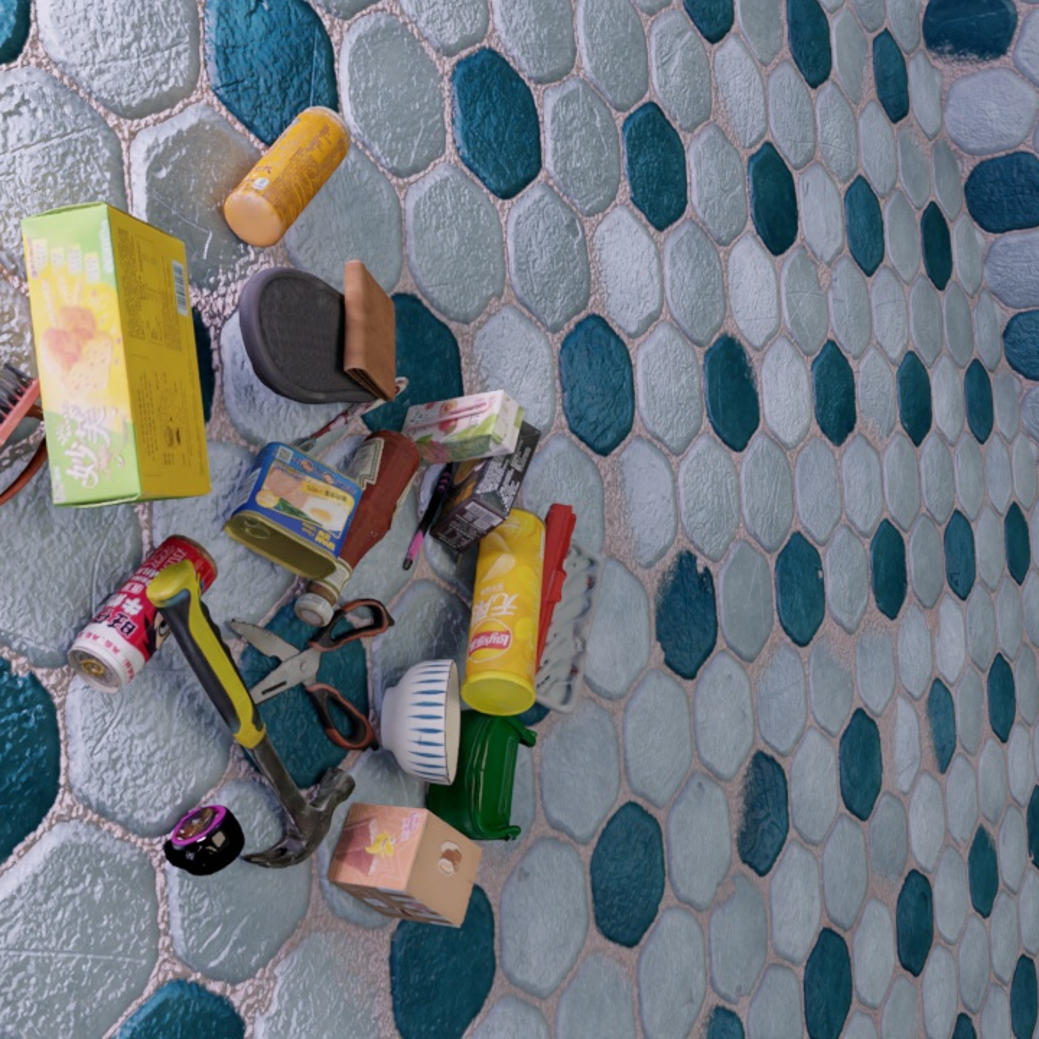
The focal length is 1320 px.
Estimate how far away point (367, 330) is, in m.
1.201
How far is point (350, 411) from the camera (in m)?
1.252
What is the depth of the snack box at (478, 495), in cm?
134.0
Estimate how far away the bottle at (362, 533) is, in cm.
122.1
